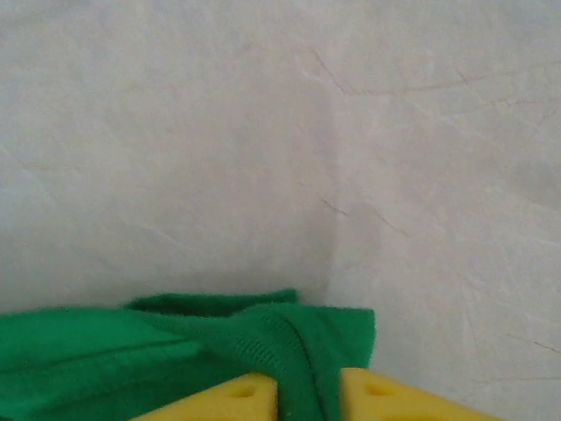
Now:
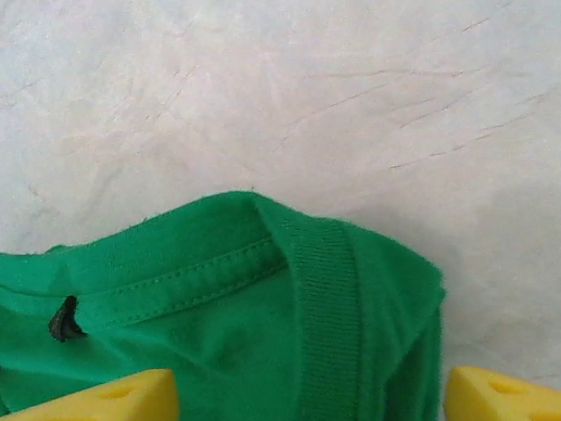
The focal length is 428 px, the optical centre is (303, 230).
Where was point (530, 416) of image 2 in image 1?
on the gripper
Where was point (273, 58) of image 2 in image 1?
[473, 299]
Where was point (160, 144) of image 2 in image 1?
hidden
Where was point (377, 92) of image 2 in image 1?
out of view
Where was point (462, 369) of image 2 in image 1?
on the gripper
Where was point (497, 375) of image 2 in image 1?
on the gripper
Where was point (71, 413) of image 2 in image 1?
on the gripper
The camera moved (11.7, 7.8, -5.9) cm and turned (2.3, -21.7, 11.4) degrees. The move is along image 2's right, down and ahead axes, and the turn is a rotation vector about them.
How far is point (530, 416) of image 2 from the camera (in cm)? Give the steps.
Same point in image 1: it moves with the camera, so can't triangulate
Estimated depth ≈ 6.9 cm
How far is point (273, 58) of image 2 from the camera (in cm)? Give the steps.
Same point in image 1: (473, 299)
Lens distortion: small
Without the rotation = (473, 299) rotated by (-2.3, 21.7, -11.4) degrees = (726, 274)
Parallax in x = 726 - 273 = 453 px
Pixels from centre = 726 - 303 = 423 px
Depth = (focal length * move right - pixels from centre * move ahead) / parallax = (428 * 11.7 - 423 * (-5.9)) / 453 = (5007.6 - (-2495.7)) / 453 = 7503.3 / 453 = 16.6 cm
